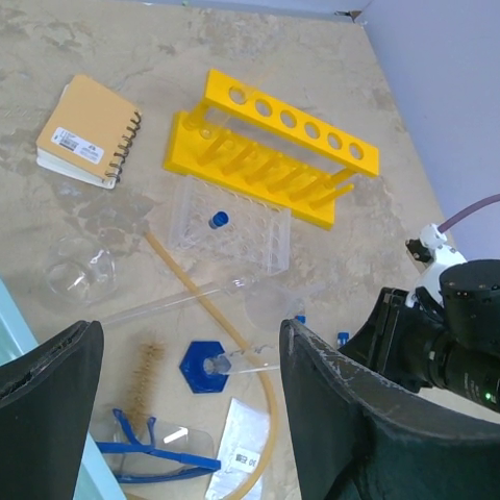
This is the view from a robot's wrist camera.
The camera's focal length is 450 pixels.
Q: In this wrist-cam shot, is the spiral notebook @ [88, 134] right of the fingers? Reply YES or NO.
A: NO
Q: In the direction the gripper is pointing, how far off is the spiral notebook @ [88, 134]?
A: 32 centimetres
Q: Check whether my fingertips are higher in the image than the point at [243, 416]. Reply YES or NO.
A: YES
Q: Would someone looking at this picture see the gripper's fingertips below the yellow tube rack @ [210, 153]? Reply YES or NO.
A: YES
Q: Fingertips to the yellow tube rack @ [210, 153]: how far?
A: 36 centimetres
